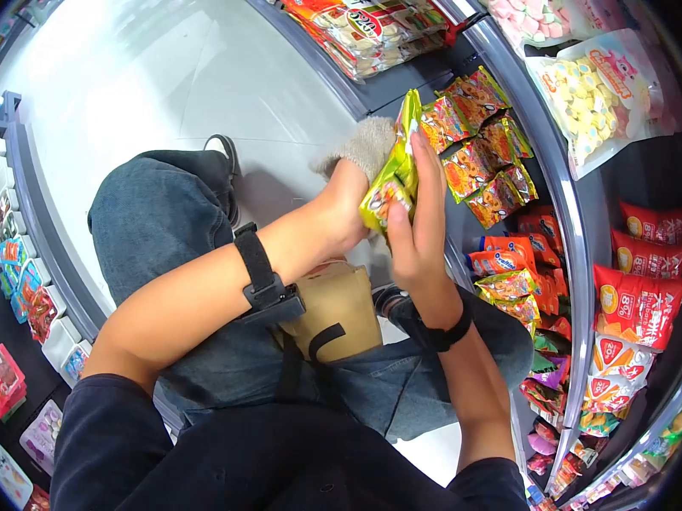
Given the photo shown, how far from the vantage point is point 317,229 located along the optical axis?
0.713 ft

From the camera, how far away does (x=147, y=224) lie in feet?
0.625

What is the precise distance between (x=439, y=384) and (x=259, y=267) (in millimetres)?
335

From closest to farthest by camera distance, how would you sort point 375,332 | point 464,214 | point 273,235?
point 273,235 < point 375,332 < point 464,214

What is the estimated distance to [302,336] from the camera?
1.632 ft

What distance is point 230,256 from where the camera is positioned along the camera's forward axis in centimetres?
20.8

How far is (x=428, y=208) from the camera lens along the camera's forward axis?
0.234 metres

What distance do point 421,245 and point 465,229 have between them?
1.725 ft

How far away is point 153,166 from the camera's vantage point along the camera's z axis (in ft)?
0.685

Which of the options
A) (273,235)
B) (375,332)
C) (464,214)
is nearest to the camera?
(273,235)

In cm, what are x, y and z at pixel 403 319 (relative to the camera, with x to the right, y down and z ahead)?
(8.7, 8.9, 35.2)

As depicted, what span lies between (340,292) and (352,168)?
1.043 ft

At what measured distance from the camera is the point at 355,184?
215 mm

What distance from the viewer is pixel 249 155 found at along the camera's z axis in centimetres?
70.6

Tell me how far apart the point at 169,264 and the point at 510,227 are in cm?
85.6

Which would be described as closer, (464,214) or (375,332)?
(375,332)

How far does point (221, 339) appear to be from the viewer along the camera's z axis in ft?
0.940

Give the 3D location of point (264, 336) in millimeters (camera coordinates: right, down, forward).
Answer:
(-120, 129, 387)

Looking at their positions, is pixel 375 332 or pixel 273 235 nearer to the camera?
pixel 273 235

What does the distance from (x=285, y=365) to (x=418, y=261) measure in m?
0.293

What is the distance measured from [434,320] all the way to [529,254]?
0.468 meters

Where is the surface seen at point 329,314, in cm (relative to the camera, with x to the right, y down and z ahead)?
(-2.2, 11.6, 50.2)
